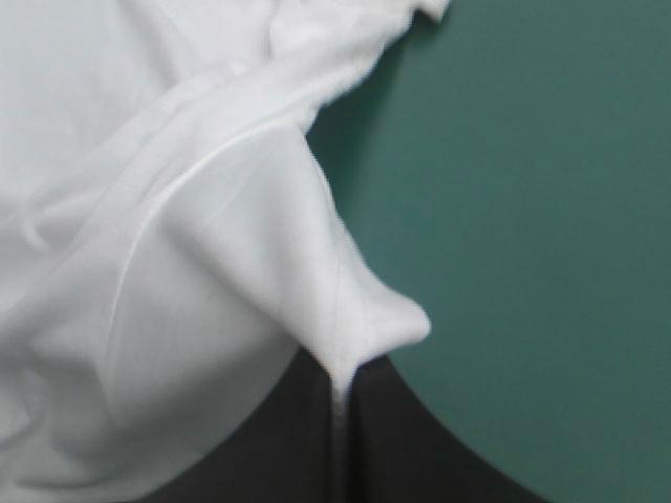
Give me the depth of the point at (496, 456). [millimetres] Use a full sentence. The point at (496, 456) has a depth from the camera of 302 millimeters.
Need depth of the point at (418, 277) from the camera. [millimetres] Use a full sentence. The point at (418, 277) lies at roughly 336 millimeters from the camera.
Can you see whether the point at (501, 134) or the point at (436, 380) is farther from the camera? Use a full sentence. Of the point at (501, 134) and the point at (436, 380), the more remote from the camera is the point at (501, 134).
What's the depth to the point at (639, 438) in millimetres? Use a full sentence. The depth of the point at (639, 438) is 304 millimeters.
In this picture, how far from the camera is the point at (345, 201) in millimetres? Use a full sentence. From the viewpoint of this photo, the point at (345, 201) is 351 millimeters away.
